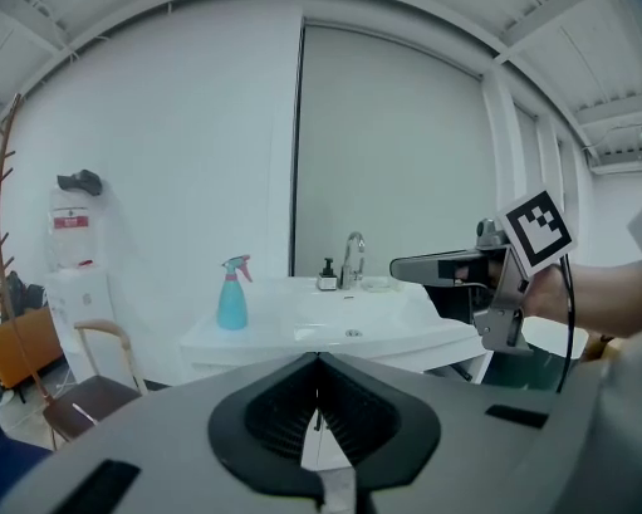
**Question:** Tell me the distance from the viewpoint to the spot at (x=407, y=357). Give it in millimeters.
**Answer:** 450 millimeters

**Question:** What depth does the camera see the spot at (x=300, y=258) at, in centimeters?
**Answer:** 101.0 centimeters

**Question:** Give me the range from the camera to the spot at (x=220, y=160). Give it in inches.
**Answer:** 29.2 inches

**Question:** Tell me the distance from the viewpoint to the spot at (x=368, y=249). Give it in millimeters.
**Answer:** 1057 millimeters

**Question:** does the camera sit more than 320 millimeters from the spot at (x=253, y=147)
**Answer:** Yes

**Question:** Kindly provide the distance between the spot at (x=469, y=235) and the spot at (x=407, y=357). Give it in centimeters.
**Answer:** 117.6 centimeters

